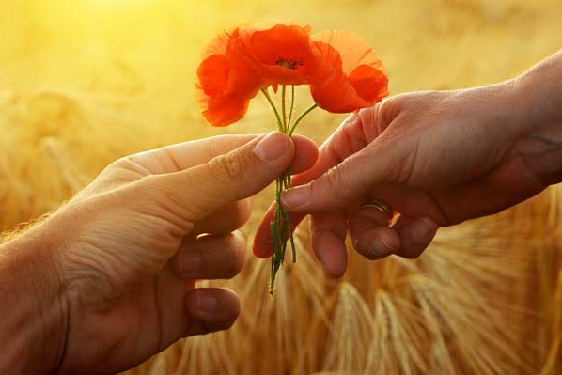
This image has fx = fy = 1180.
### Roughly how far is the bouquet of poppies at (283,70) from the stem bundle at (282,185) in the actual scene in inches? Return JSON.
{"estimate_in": 4.6}

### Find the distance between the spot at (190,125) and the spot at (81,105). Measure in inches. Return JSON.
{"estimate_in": 3.9}

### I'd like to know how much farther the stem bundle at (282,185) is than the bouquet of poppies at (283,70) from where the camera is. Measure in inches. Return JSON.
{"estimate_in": 3.8}

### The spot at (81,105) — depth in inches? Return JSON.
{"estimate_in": 37.6}

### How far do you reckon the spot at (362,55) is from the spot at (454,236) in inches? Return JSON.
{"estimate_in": 13.8}

